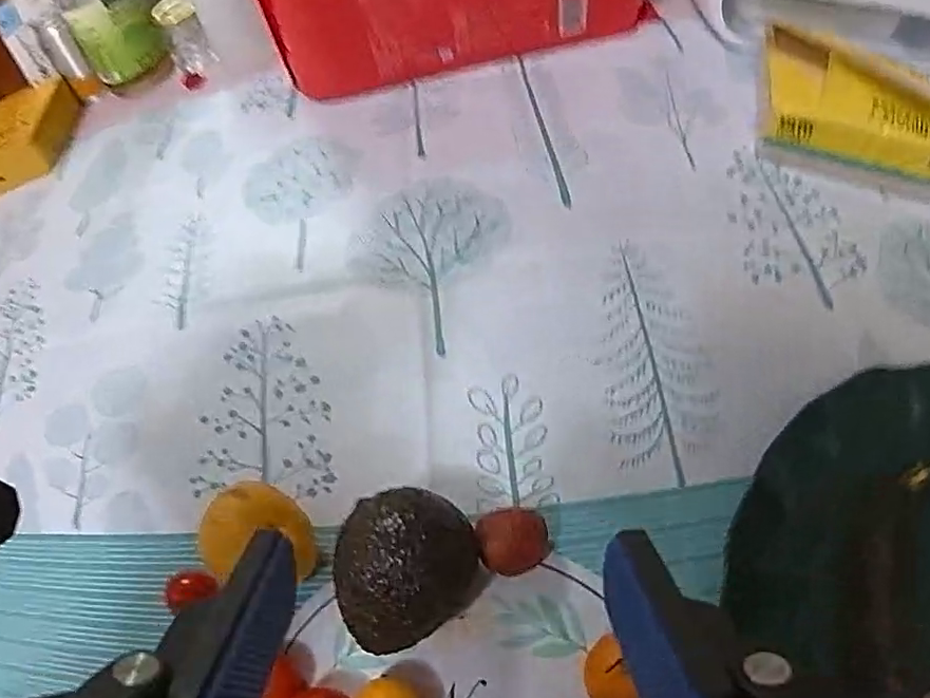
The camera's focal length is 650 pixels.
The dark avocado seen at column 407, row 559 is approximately 6.1 cm in width.
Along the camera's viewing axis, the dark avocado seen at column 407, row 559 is 24.3 cm out.
